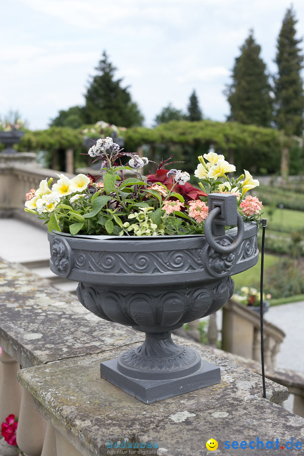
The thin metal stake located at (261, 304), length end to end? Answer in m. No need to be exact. 0.5 m
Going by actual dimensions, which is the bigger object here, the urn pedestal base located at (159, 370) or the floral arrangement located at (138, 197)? the floral arrangement
